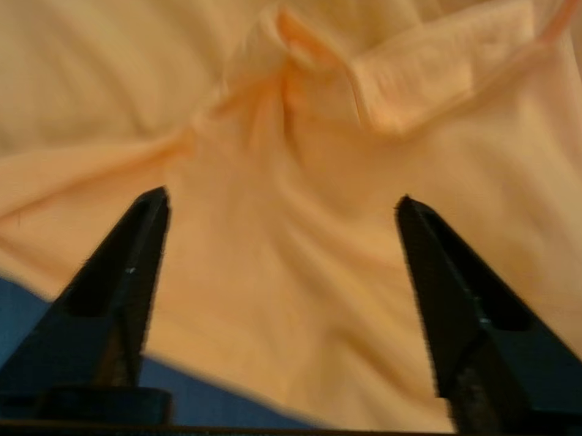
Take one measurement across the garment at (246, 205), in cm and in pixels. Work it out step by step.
Real span ≈ 16.5 cm
Endpoints: (246, 35), (246, 394)
Apparent span = 394 − 35 = 359 px
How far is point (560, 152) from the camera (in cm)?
14.9
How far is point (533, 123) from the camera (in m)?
0.150
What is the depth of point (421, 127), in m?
0.163
